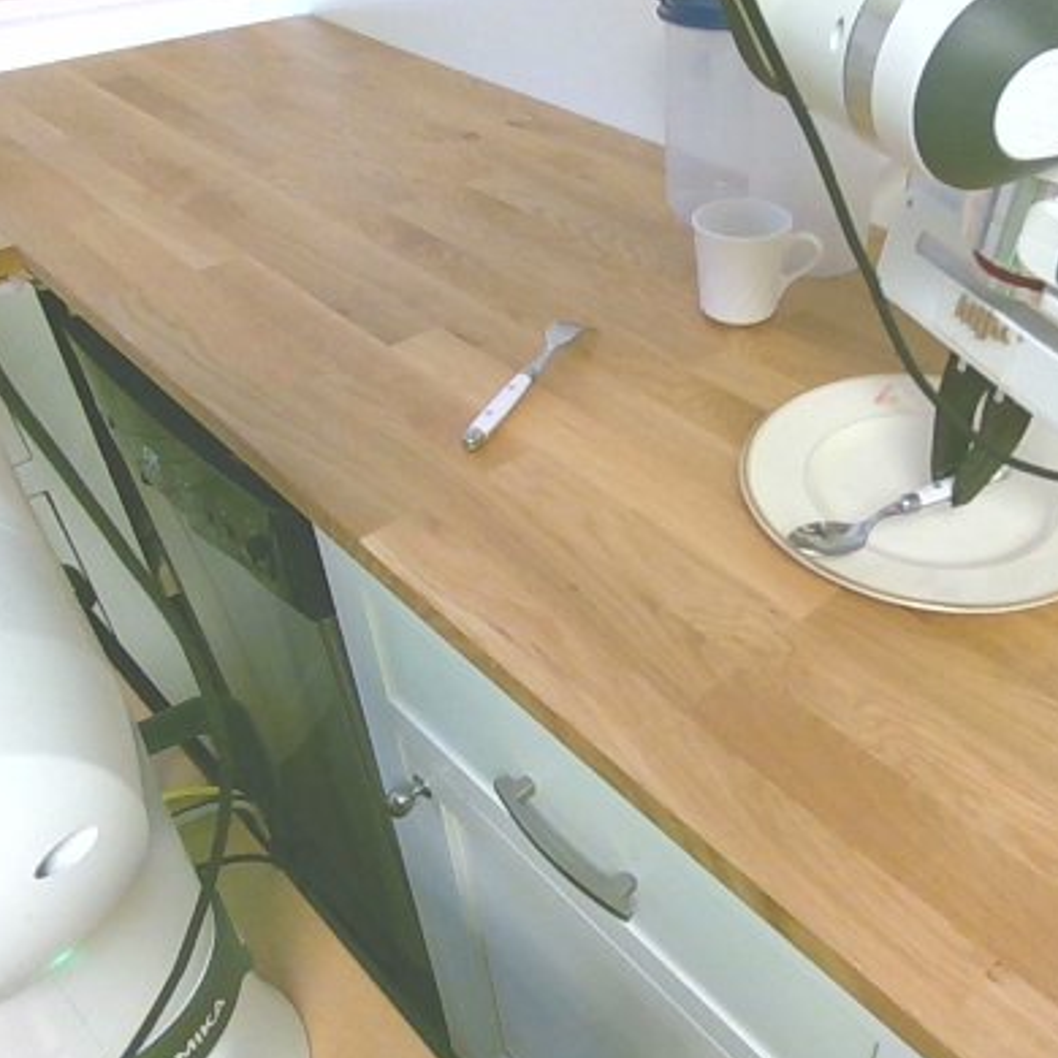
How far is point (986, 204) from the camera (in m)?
0.521
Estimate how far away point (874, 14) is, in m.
0.425
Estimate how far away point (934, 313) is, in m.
0.612
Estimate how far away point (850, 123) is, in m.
0.469
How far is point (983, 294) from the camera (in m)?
0.575
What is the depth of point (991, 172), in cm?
43.3
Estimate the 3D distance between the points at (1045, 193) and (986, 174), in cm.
7.6
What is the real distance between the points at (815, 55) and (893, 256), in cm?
19.0
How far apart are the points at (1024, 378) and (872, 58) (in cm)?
20.4
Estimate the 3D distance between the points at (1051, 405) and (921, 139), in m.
0.184
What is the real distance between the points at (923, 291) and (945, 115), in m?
0.208
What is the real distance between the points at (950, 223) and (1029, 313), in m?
0.070
